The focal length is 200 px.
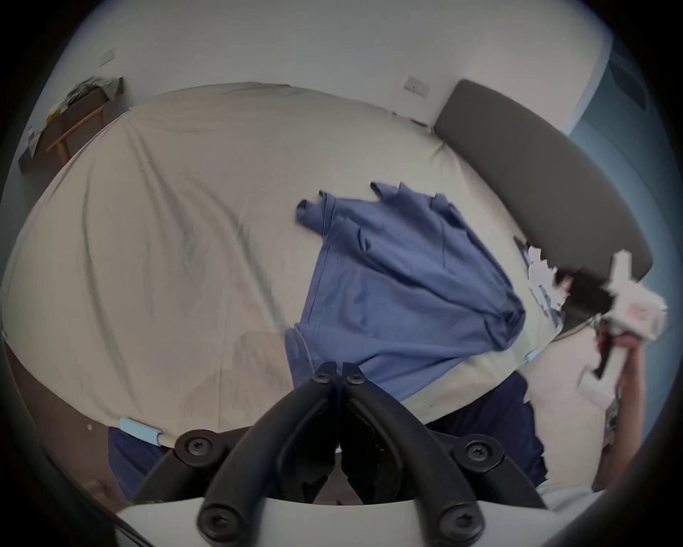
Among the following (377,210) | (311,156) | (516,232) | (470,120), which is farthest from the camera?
(470,120)

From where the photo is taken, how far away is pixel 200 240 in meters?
0.229

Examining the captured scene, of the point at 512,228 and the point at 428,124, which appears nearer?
the point at 512,228

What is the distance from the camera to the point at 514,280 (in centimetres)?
45.4

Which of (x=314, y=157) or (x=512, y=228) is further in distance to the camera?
(x=512, y=228)

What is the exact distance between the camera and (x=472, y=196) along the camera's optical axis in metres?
0.654

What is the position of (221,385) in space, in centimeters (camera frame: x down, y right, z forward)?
(11.1, -12.0, 15.9)

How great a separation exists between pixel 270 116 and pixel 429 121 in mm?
1261

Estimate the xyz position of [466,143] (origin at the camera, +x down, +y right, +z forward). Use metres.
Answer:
(-0.764, 0.728, 0.871)

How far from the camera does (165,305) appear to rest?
0.572 ft

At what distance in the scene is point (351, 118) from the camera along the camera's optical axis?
72.0 cm

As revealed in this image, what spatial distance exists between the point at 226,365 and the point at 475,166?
4.210 feet

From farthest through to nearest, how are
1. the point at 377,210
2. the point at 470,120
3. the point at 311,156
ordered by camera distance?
the point at 470,120 → the point at 311,156 → the point at 377,210

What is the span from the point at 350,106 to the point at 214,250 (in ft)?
3.790

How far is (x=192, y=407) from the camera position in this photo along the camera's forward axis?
136 millimetres

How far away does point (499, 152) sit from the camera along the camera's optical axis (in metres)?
0.689

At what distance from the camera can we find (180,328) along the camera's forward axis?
170 millimetres

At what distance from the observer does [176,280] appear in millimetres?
192

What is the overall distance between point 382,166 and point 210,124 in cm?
53.2

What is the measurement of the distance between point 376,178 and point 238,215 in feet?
1.086

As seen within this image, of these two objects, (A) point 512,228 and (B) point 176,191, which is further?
(A) point 512,228

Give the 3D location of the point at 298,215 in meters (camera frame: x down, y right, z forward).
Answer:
(-0.090, -0.067, 0.300)

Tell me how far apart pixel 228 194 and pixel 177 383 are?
0.283m
